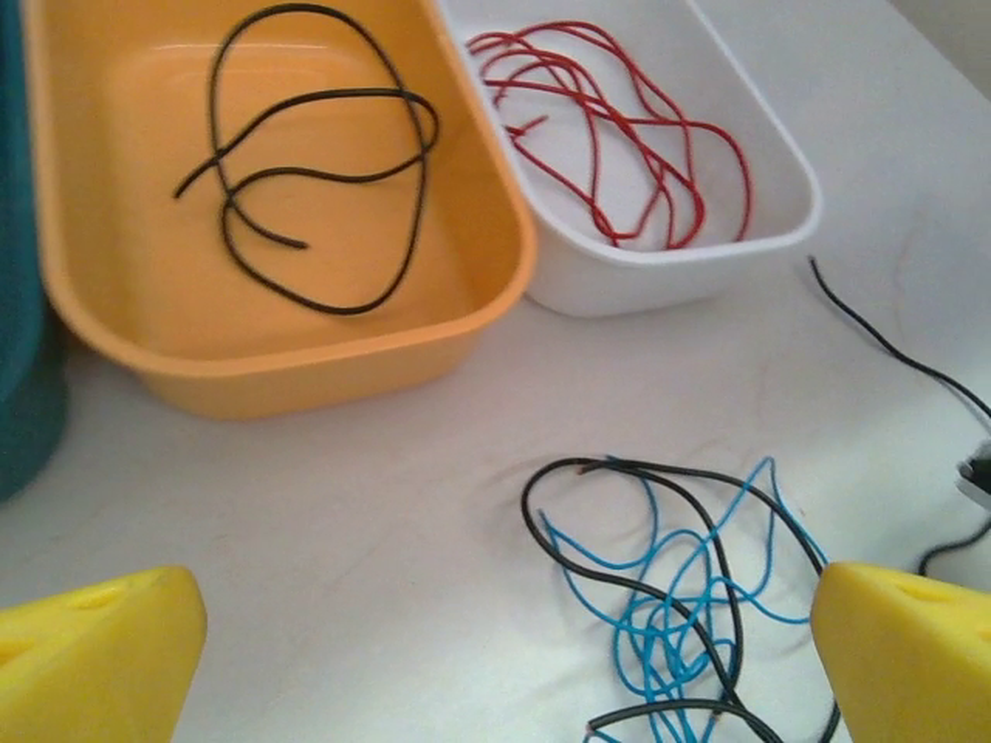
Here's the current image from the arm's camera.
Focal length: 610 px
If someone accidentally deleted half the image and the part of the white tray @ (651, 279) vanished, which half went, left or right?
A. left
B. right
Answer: B. right
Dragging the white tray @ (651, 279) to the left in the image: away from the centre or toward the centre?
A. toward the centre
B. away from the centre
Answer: A. toward the centre
